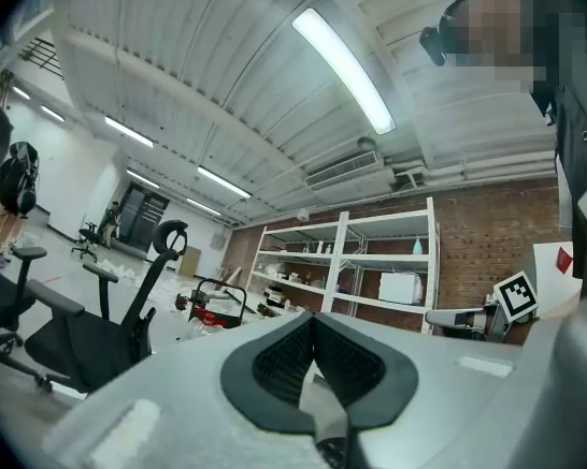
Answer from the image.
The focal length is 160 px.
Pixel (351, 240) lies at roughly 226 cm from the camera.
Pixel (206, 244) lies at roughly 558 cm from the camera.
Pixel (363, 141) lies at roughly 132 cm from the camera.
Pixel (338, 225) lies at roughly 182 cm from the camera.
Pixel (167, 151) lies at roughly 283 cm from the camera.
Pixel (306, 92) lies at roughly 135 cm from the camera.
